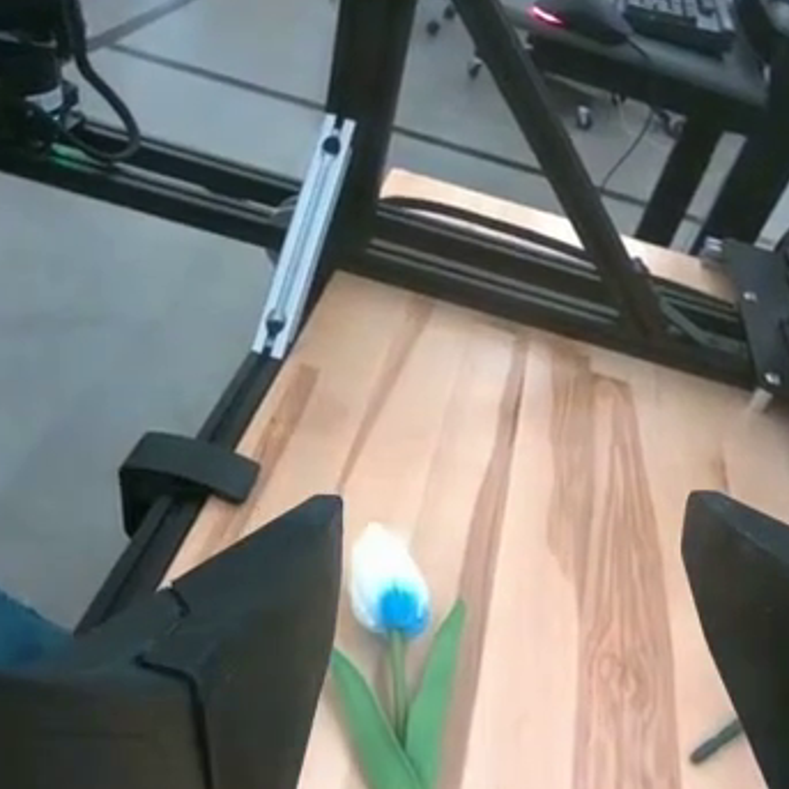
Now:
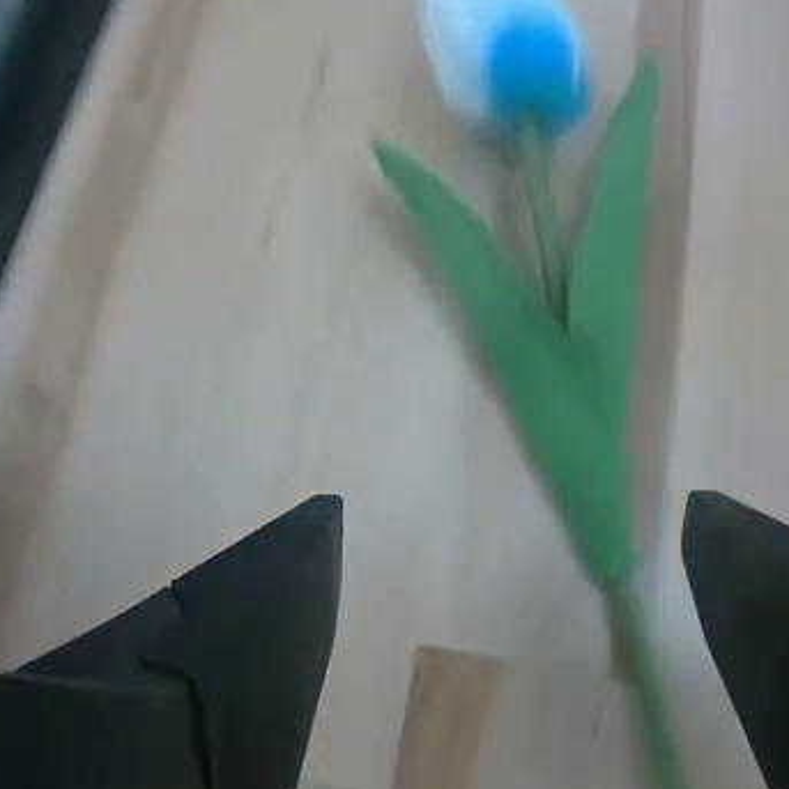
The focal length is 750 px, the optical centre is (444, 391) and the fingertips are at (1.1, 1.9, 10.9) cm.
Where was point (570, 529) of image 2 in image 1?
out of view
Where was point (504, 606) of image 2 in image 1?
out of view
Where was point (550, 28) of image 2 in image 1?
[409, 592]
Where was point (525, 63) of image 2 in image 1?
[398, 609]
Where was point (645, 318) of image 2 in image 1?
[447, 747]
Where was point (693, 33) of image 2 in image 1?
[486, 587]
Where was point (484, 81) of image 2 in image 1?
[376, 612]
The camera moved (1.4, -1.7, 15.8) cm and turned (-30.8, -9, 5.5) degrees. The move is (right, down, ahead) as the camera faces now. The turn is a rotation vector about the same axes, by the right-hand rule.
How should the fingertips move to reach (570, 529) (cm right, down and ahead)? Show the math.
In image 1: out of view, so can't triangulate
Estimated depth ≈ 14.5 cm
Right of the camera = (x − centre x) × depth / focal length = (570 − 444) × 14.5 / 750 = 2.4 cm
Down from the camera = (y − centre y) × depth / focal length = (529 − 391) × 14.5 / 750 = 2.7 cm
Offset = (right, down, depth) − fingertips = (2.4, 2.7, 14.5) − (1.1, 1.9, 10.9) = (1.3, 0.8, 3.6) cm
Between the fingers? no
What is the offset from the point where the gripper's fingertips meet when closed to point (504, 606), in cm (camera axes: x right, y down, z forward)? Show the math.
In image 1: out of view, so can't triangulate
Estimated depth ≈ 14.0 cm
Right of the camera = (x − centre x) × depth / focal length = (504 − 444) × 14.0 / 750 = 1.1 cm
Down from the camera = (y − centre y) × depth / focal length = (606 − 391) × 14.0 / 750 = 4.0 cm
Offset = (right, down, depth) − fingertips = (1.1, 4.0, 14.0) − (1.1, 1.9, 10.9) = (0.0, 2.1, 3.1) cm
Between the fingers? no
